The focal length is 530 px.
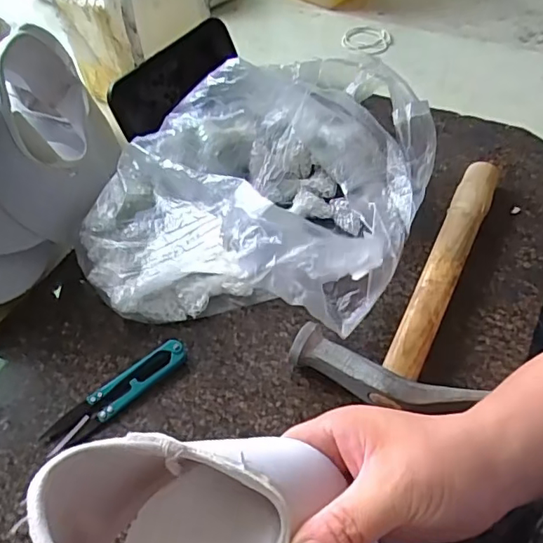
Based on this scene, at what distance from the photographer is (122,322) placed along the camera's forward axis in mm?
382

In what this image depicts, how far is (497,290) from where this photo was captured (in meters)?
0.388

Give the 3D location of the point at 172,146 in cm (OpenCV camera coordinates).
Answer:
(-7.9, -9.9, 42.3)

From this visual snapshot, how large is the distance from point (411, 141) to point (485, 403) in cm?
22.3

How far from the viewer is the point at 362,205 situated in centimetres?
42.6

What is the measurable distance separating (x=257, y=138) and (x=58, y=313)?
0.697 ft

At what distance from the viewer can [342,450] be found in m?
0.258

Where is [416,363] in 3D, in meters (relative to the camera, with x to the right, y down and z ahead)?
(0.089, 0.057, 0.331)

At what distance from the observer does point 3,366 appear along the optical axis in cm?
36.2

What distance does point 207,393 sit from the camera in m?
0.345

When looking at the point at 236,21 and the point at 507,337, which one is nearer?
the point at 507,337

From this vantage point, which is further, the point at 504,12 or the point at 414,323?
the point at 504,12

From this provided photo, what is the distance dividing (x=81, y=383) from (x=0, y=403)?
5.3cm

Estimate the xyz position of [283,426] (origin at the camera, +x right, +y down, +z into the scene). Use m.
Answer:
(0.007, 0.095, 0.329)

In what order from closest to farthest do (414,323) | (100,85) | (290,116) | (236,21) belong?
(414,323), (290,116), (100,85), (236,21)

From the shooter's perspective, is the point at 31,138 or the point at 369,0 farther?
the point at 369,0

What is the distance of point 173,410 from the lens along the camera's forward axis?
33.9 cm

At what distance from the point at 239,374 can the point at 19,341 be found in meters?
0.162

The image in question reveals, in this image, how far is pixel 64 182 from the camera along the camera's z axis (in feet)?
1.402

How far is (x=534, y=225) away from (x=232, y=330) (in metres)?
0.256

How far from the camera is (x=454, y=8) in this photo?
0.783 meters

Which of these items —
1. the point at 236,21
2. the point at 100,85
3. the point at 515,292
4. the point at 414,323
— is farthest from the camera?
the point at 236,21

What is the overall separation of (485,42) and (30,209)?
598 mm
